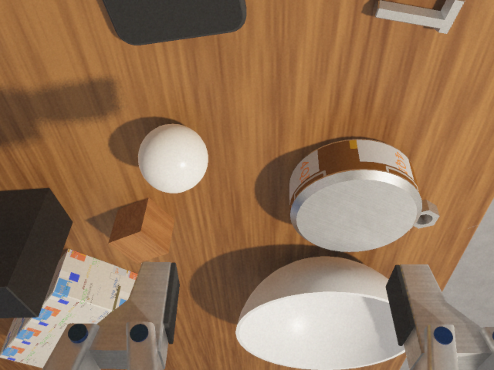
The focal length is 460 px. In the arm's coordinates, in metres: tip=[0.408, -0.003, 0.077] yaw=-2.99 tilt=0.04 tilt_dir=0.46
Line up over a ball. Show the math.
Ball: pixel (173, 158)
Spot straight below the gripper: (280, 14)
Offset right in the picture: about -0.057 m
Offset up in the picture: about -0.071 m
Picture right, in the arm's axes = (cos(yaw), sin(yaw)) = (cos(-2.99), sin(-2.99)) = (-0.989, -0.151)
Picture up, in the arm's axes = (-sin(yaw), cos(yaw)) = (0.151, -0.989)
Move = offset right * picture right + offset up * picture up = -0.057 * (-0.989, -0.151) + (-0.071) * (0.151, -0.989) = (0.046, 0.079) m
Target = tip + move = (0.408, -0.003) + (0.046, 0.079) = (0.454, 0.076) m
Distance to move = sqrt(0.046^2 + 0.079^2) = 0.091 m
Lined up already (within 0.02 m)? 0.091 >= 0.02, so no
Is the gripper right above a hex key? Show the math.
Hex key: pixel (420, 14)
Spot straight below the gripper: (280, 14)
Offset right in the picture: about 0.068 m
Offset up in the picture: about 0.006 m
Picture right, in the arm's axes = (cos(yaw), sin(yaw)) = (cos(-2.99), sin(-2.99)) = (-0.989, -0.151)
Picture up, in the arm's axes = (-sin(yaw), cos(yaw)) = (0.151, -0.989)
Move = offset right * picture right + offset up * picture up = 0.068 * (-0.989, -0.151) + 0.006 * (0.151, -0.989) = (-0.066, -0.016) m
Target = tip + move = (0.408, -0.003) + (-0.066, -0.016) = (0.342, -0.019) m
Distance to move = sqrt((-0.066)^2 + (-0.016)^2) = 0.068 m
Lined up (within 0.02 m)? 0.068 >= 0.02, so no
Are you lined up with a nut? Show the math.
Nut: pixel (428, 215)
Spot straight below the gripper: (280, 14)
Offset right in the picture: about 0.120 m
Offset up in the picture: about -0.155 m
Picture right, in the arm's axes = (cos(yaw), sin(yaw)) = (cos(-2.99), sin(-2.99)) = (-0.989, -0.151)
Picture up, in the arm's axes = (-sin(yaw), cos(yaw)) = (0.151, -0.989)
Move = offset right * picture right + offset up * picture up = 0.120 * (-0.989, -0.151) + (-0.155) * (0.151, -0.989) = (-0.142, 0.135) m
Target = tip + move = (0.408, -0.003) + (-0.142, 0.135) = (0.266, 0.132) m
Distance to move = sqrt((-0.142)^2 + 0.135^2) = 0.196 m
Lined up (within 0.02 m)? 0.196 >= 0.02, so no
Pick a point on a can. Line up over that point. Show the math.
Can: pixel (354, 196)
Spot straight below the gripper: (280, 14)
Offset right in the picture: about 0.052 m
Offset up in the picture: about -0.099 m
Picture right, in the arm's axes = (cos(yaw), sin(yaw)) = (cos(-2.99), sin(-2.99)) = (-0.989, -0.151)
Picture up, in the arm's axes = (-sin(yaw), cos(yaw)) = (0.151, -0.989)
Move = offset right * picture right + offset up * picture up = 0.052 * (-0.989, -0.151) + (-0.099) * (0.151, -0.989) = (-0.066, 0.090) m
Target = tip + move = (0.408, -0.003) + (-0.066, 0.090) = (0.342, 0.087) m
Distance to move = sqrt((-0.066)^2 + 0.090^2) = 0.112 m
Lined up already (within 0.02 m)? 0.112 >= 0.02, so no
